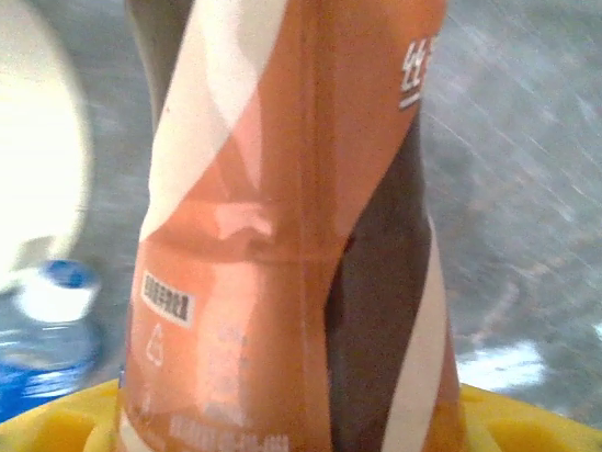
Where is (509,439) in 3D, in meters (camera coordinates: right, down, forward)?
(0.034, 0.035, 0.068)

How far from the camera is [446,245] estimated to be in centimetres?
20.1

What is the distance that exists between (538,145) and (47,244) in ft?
0.86

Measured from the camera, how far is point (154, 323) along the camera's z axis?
6.1 centimetres

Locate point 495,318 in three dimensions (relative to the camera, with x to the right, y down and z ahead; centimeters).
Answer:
(9.0, 4.3, 19.9)

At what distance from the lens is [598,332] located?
0.612ft

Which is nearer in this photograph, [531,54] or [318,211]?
[318,211]

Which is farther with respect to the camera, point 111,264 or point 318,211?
point 111,264

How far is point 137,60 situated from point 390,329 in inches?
9.09

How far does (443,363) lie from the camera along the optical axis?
0.06 metres

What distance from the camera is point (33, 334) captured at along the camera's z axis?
227 mm

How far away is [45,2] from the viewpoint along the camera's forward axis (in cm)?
25.0

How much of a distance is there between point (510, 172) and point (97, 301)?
246 mm

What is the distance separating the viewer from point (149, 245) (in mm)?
64

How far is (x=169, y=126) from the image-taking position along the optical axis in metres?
0.06

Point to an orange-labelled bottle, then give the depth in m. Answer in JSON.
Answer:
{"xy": [293, 238], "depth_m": 0.055}

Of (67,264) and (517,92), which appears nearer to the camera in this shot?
(517,92)

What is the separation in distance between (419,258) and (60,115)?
237mm
